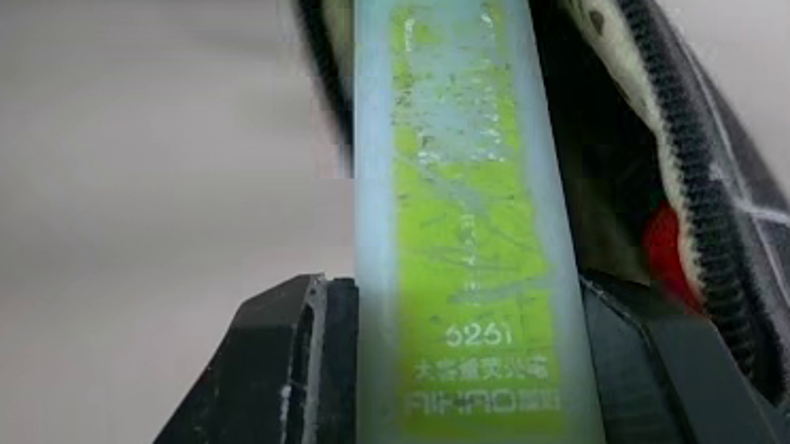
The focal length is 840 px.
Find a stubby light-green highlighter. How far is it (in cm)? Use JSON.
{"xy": [478, 408], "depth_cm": 8.0}
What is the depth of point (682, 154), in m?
0.108
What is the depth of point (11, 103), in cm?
26.5
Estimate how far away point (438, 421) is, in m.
0.080
